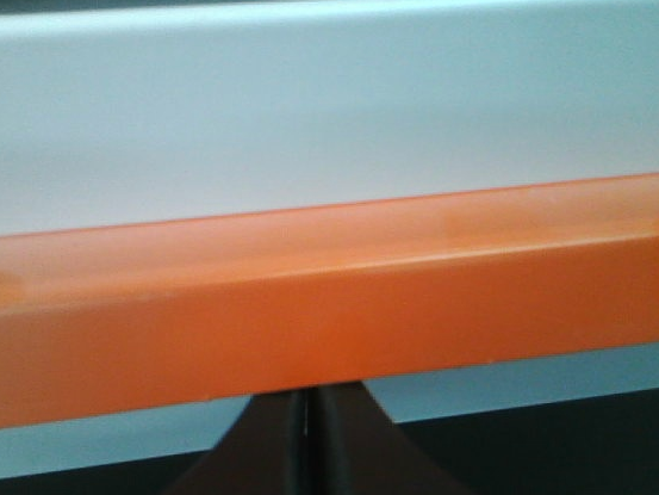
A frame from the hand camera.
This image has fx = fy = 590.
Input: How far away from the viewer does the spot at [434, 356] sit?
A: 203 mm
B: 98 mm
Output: B
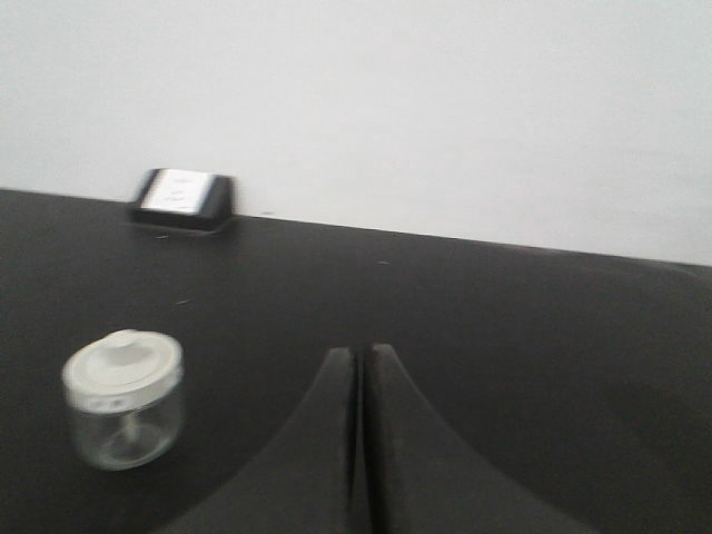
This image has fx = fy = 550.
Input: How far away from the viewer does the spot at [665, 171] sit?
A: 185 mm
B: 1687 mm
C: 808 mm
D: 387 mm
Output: C
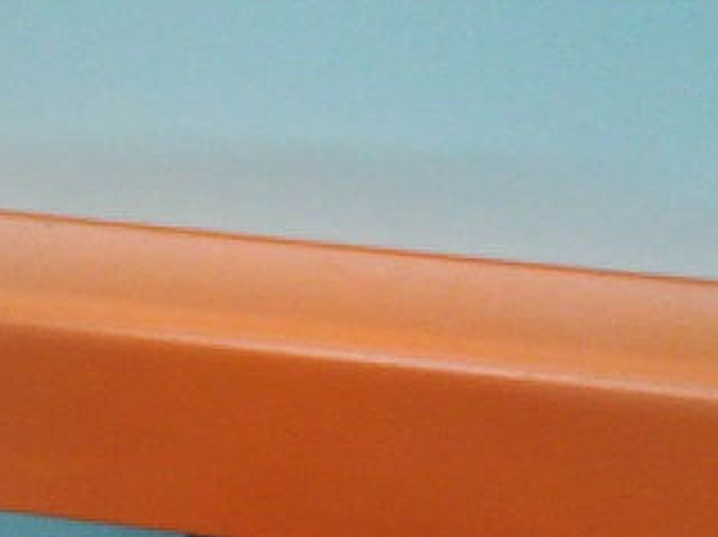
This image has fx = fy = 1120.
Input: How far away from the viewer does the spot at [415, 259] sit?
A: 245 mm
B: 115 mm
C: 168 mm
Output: B
